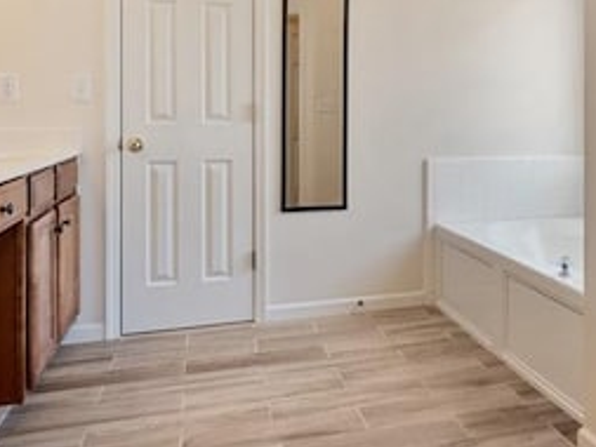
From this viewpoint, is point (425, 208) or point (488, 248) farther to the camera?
point (425, 208)

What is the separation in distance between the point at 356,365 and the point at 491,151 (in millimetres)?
1467

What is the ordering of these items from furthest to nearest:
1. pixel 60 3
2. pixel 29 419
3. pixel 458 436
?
1. pixel 60 3
2. pixel 29 419
3. pixel 458 436

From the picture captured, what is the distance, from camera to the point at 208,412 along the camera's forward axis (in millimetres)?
2312

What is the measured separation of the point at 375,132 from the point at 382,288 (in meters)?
0.84

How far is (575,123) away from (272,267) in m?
1.97

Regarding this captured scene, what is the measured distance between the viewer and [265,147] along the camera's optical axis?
120 inches

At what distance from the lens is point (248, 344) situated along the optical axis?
291cm

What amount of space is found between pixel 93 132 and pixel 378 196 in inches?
56.0

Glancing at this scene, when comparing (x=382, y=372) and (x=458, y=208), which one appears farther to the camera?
(x=458, y=208)

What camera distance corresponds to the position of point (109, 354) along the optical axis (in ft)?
9.54

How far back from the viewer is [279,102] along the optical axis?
3.03 m

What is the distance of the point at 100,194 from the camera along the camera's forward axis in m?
2.95

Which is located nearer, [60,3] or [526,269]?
[526,269]

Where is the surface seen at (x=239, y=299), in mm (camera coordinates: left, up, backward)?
(254, -350, -3154)

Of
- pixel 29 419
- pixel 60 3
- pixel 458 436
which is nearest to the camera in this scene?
pixel 458 436

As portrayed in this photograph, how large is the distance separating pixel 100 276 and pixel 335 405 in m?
1.34

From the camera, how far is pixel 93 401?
2.48m

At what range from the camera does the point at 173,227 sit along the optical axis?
10.0 ft

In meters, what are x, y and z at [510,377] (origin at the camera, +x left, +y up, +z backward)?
(-0.86, -0.60, -2.38)

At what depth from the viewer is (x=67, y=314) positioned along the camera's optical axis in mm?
2716

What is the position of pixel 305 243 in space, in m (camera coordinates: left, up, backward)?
(-0.07, -0.08, -3.17)

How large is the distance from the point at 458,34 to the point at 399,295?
1.48 m
